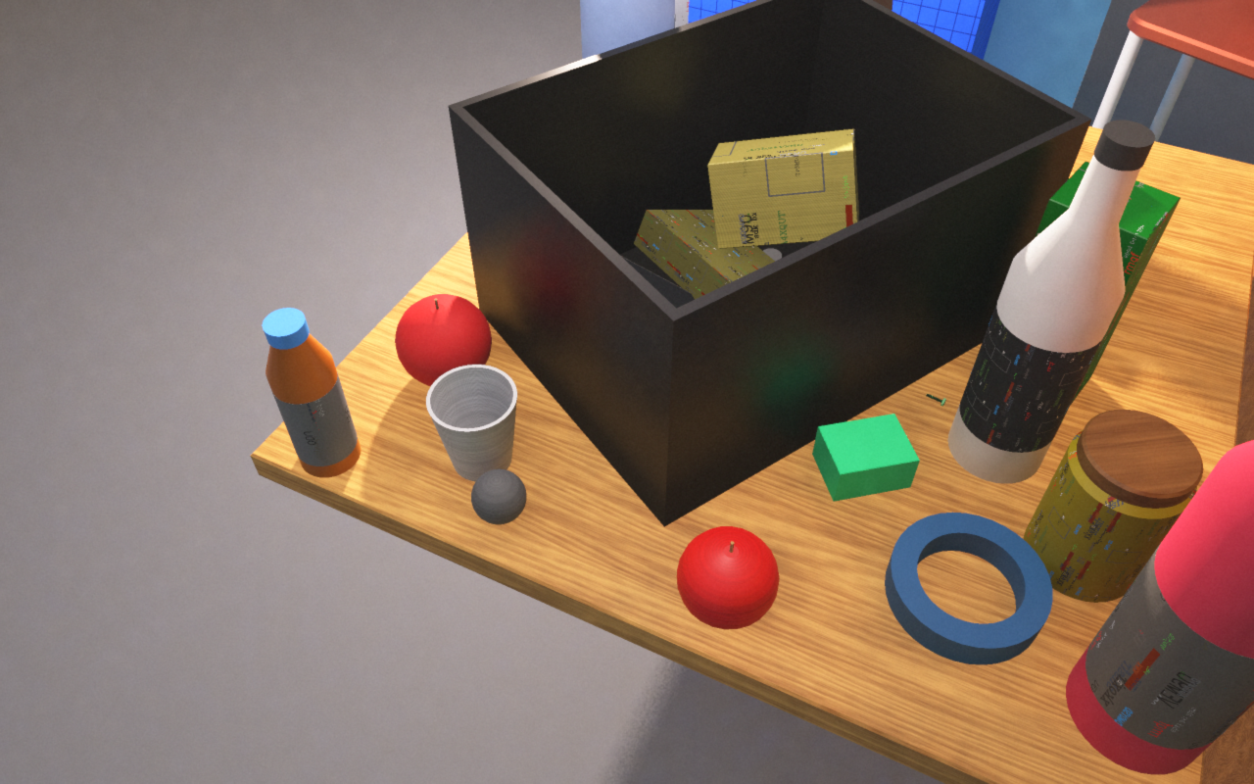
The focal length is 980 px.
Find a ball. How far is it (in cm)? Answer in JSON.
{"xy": [499, 497], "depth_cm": 73.9}
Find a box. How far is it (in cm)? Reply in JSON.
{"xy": [784, 188], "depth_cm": 85.9}
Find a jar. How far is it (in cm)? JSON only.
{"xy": [1113, 503], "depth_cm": 64.2}
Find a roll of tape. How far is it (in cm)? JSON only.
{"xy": [954, 630], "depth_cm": 67.8}
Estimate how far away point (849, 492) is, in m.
0.777
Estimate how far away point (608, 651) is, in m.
1.446
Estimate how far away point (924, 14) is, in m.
1.800
